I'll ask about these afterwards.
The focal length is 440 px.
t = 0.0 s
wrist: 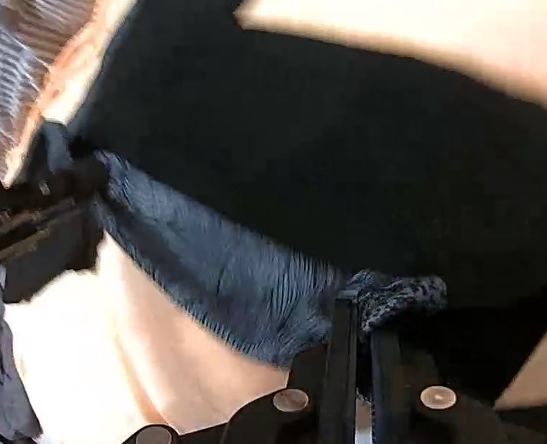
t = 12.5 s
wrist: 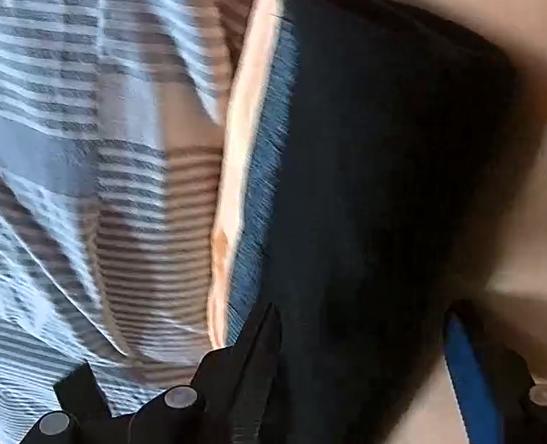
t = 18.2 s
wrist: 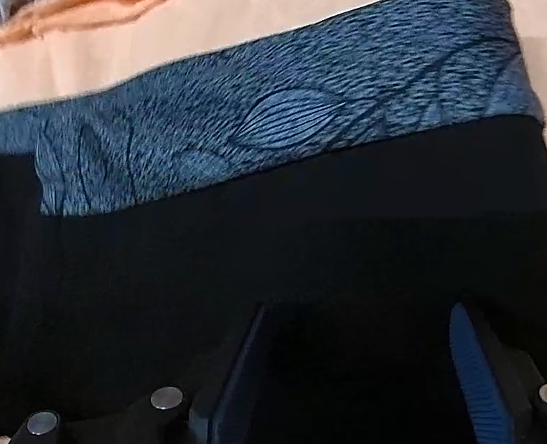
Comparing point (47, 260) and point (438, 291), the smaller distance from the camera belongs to point (438, 291).
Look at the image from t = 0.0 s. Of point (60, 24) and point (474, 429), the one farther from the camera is point (60, 24).
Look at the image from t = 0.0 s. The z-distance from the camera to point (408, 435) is 74mm.
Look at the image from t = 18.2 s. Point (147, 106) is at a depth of 185mm.
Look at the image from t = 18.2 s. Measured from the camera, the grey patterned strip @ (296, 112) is 148mm away.
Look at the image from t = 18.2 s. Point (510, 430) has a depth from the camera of 65mm.
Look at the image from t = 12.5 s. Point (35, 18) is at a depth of 278mm.
